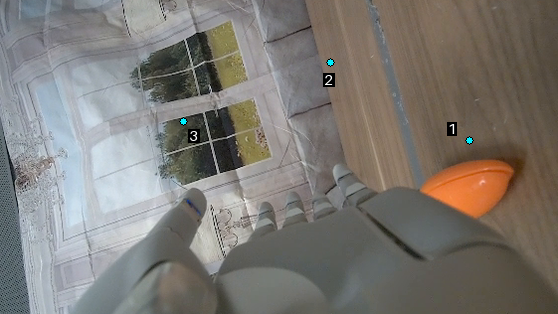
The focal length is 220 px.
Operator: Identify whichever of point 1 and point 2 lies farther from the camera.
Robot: Point 2.
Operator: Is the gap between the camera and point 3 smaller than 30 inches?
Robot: Yes.
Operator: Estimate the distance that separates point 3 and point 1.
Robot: About 19.4 inches.
